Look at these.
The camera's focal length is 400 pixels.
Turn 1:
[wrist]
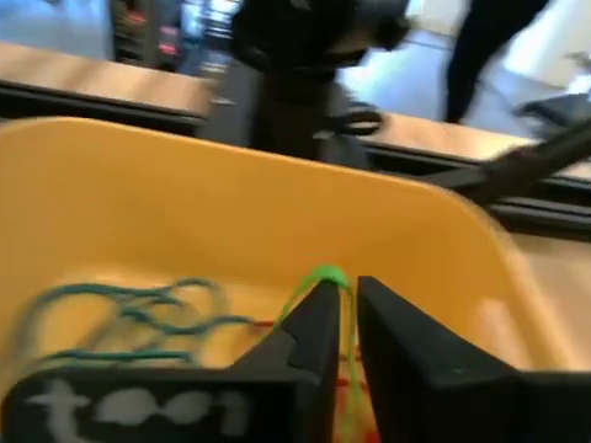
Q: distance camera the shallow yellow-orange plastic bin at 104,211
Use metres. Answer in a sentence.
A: It's about 0.191 meters away.
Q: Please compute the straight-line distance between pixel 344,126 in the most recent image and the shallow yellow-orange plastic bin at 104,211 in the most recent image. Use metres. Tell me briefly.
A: Approximately 0.149 meters.
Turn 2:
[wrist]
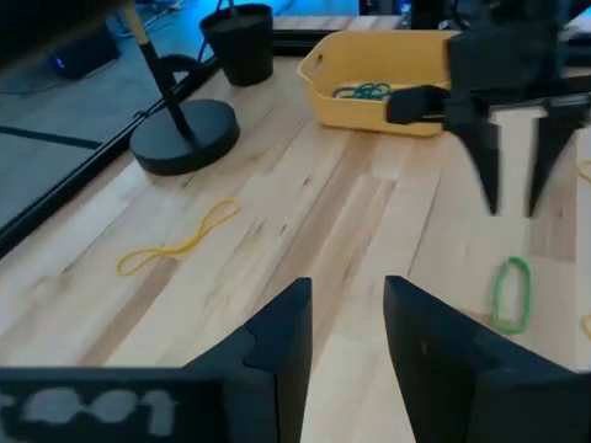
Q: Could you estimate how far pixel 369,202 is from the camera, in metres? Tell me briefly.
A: Close to 0.434 meters.
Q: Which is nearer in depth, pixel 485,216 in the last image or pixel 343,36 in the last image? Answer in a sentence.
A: That's pixel 485,216 in the last image.
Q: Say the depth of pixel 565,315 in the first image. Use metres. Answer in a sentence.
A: It's about 0.238 meters away.
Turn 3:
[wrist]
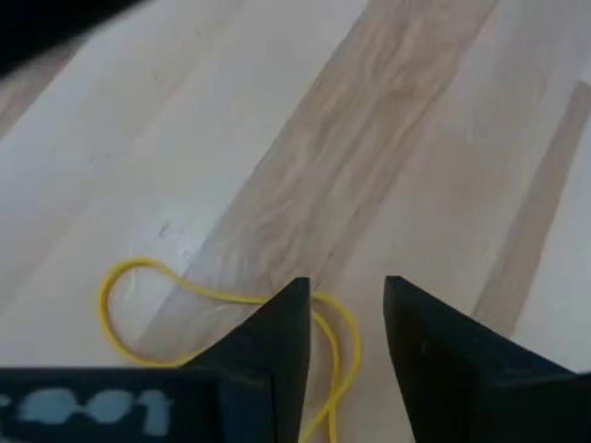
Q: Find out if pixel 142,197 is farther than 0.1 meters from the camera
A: Yep.
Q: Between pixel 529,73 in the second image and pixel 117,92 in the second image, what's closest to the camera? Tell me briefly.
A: Pixel 529,73 in the second image.
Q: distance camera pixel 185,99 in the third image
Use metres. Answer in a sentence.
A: The depth is 0.155 meters.
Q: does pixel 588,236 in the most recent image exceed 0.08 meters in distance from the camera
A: Yep.
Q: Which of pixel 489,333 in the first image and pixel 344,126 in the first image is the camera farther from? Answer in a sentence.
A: Pixel 344,126 in the first image is deeper.
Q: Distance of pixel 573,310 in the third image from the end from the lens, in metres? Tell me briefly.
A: Looks like 0.243 meters.
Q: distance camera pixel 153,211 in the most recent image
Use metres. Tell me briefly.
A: Roughly 0.143 meters.
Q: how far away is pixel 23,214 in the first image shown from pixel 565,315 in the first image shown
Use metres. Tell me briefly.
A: Roughly 0.296 meters.
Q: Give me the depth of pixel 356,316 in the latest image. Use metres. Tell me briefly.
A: 0.131 meters.
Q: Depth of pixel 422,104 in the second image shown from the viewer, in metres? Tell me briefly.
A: Maybe 0.302 meters.
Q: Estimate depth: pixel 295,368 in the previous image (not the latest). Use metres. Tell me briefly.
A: Estimated at 0.069 meters.
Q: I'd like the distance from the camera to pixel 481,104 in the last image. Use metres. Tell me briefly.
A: Approximately 0.152 meters.
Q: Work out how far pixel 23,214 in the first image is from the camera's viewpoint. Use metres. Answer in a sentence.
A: I'd estimate 0.172 meters.
